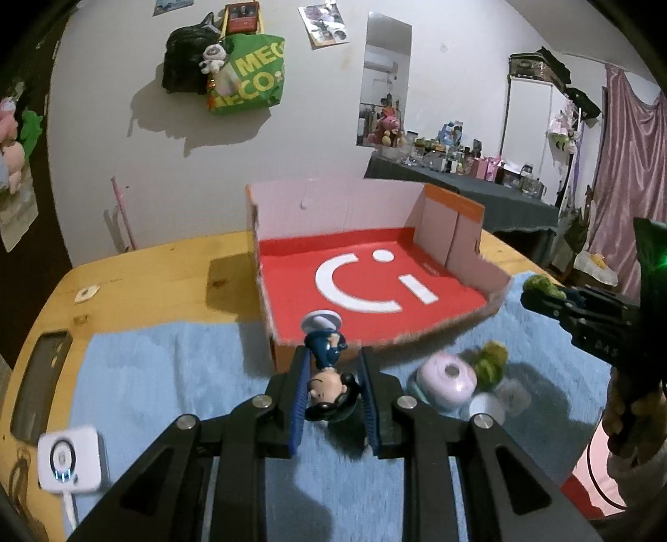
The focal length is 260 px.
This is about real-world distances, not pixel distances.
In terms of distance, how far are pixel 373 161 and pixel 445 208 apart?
1.107m

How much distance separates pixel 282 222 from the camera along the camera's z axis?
336mm

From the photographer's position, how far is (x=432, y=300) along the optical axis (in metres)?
0.292

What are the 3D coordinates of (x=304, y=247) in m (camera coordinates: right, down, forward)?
(-0.042, -0.059, 0.364)

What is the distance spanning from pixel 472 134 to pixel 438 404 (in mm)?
1945

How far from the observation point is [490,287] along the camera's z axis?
11.33 inches

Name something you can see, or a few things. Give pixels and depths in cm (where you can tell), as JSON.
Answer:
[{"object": "small figurine", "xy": [329, 375], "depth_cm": 10.7}, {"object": "white-lidded jar", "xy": [486, 407], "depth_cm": 16.8}, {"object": "cardboard box", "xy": [459, 234], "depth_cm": 33.3}, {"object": "dark phone", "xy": [39, 388]}]

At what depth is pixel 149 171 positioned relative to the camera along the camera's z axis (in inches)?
35.52

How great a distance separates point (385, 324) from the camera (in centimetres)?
25.5

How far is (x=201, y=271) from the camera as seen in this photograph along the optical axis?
0.330 m

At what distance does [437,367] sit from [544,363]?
0.163m

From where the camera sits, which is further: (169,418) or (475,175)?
(475,175)

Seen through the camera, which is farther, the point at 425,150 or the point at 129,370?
the point at 425,150

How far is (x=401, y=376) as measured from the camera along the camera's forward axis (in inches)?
8.27

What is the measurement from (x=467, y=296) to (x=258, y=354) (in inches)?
10.05

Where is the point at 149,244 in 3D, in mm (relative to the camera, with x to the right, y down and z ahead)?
(-988, -238, 1092)

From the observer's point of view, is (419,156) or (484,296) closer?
(484,296)

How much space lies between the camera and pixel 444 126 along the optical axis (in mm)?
1273
